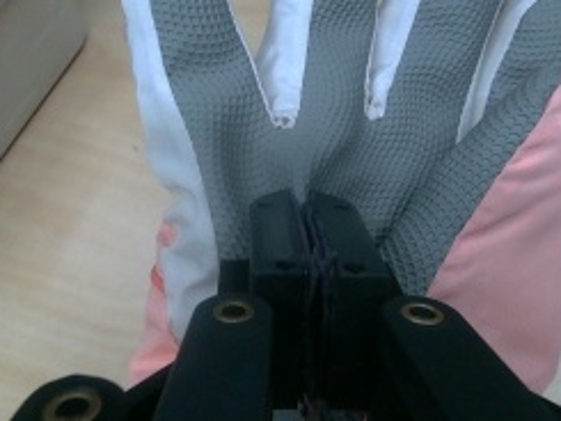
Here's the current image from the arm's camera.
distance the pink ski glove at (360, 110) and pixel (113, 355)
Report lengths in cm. 16.2 centimetres
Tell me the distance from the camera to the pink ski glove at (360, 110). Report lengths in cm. 13.0 centimetres
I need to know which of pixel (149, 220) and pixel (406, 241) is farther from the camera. pixel (149, 220)
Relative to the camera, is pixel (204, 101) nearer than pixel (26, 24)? yes
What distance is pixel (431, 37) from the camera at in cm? 13.2 centimetres
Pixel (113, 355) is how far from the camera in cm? 22.1 centimetres
